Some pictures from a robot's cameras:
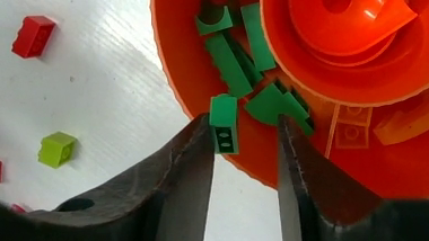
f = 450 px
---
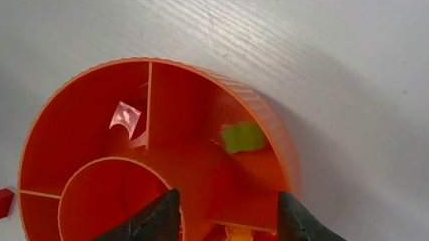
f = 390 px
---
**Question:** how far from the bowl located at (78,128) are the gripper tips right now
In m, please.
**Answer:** About 0.120 meters straight-line.

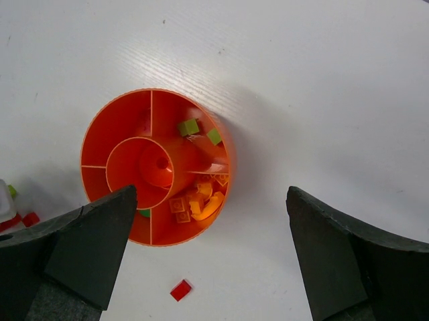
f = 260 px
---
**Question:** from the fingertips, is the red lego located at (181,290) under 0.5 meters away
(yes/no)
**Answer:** yes

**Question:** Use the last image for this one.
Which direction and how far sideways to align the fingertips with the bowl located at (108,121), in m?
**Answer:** Probably 0.108 meters to the left.

